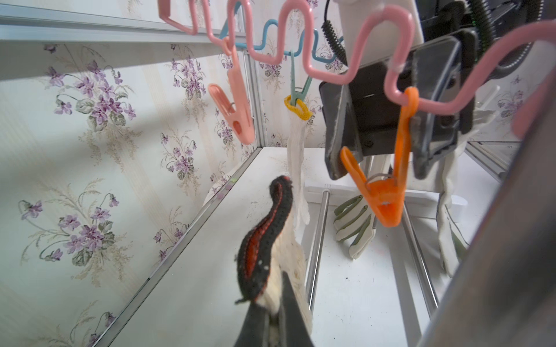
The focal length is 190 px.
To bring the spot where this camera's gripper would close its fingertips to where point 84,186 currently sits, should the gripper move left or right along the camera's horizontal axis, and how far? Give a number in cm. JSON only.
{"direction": "left", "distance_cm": 29.6}

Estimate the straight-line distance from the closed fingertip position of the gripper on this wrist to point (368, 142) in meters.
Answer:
0.128

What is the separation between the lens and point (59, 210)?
275 millimetres

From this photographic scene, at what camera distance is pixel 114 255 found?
0.338m

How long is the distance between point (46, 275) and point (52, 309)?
4.6 centimetres

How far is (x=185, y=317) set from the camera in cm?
30.6

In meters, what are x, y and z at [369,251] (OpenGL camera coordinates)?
(0.179, -0.143, -0.368)

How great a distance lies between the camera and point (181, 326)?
297 mm

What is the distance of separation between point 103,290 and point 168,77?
407 mm

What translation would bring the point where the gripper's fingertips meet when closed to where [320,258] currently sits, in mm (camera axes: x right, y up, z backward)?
(87, -103, -272)

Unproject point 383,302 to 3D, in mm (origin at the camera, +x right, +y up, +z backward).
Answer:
(164, -186, -294)

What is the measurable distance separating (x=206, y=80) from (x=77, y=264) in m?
0.475

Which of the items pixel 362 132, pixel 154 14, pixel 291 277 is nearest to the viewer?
pixel 291 277

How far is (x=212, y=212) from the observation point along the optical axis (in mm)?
520

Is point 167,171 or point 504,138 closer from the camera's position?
point 167,171

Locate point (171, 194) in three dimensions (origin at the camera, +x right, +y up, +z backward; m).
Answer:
(-0.243, -0.052, -0.460)

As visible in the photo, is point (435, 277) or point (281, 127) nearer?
point (435, 277)

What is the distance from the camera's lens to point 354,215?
1.254 ft

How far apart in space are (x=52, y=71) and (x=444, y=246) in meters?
0.637

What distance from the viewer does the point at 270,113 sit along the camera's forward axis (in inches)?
33.51

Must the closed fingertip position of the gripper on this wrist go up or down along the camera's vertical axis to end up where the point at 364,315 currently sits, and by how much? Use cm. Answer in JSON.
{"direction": "down", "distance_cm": 14.7}

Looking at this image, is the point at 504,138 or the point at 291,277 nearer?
the point at 291,277

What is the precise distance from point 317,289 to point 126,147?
41.4 cm

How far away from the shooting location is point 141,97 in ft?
1.269

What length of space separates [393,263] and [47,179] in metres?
0.542

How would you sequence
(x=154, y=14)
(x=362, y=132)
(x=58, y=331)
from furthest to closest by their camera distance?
(x=154, y=14), (x=58, y=331), (x=362, y=132)

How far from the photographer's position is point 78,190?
0.970 ft
